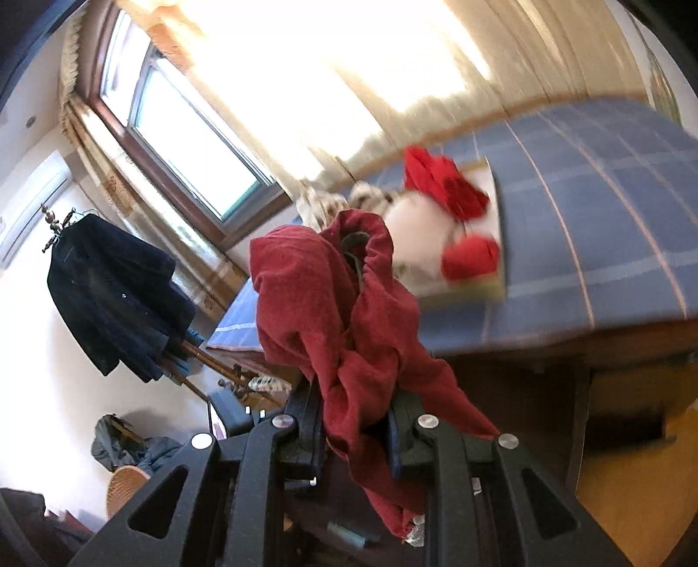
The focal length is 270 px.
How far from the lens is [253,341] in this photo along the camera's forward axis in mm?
463

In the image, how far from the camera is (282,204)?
99.0 cm

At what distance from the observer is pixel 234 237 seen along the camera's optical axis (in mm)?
1326

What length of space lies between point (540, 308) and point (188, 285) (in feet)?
5.587

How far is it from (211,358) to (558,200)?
162.0 cm

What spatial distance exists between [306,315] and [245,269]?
1.616 meters

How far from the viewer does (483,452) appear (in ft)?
0.207

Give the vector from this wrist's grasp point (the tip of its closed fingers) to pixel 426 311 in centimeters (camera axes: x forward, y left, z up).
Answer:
(12.1, -7.0, 2.6)

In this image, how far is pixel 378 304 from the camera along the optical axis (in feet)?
0.293

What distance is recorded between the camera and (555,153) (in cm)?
26.6

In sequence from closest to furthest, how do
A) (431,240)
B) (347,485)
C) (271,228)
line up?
(431,240) < (347,485) < (271,228)

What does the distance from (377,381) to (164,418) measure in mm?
1907

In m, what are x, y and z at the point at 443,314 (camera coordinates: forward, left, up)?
(0.236, -0.084, -0.013)

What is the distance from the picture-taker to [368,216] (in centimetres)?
10.8

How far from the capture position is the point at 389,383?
84 millimetres

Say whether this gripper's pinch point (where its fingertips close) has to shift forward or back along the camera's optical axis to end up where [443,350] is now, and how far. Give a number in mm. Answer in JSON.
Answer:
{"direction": "forward", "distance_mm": 82}

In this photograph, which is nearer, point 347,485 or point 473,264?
point 473,264

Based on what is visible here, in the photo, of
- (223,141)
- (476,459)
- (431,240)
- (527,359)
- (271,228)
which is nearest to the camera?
(476,459)

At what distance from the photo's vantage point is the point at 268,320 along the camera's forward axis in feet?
0.285

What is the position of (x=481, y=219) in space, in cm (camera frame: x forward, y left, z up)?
(28.3, -15.4, 9.7)

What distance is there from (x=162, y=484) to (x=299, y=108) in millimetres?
799

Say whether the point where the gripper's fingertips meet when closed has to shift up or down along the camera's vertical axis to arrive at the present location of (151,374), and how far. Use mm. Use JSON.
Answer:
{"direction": "down", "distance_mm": 307}

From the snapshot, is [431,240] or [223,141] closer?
[431,240]

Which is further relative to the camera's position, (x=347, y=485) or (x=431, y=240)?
(x=347, y=485)

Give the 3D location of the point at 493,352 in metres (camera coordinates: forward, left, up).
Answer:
(0.183, -0.109, -0.040)

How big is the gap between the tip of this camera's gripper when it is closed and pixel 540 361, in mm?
145

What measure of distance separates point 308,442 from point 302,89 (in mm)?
764
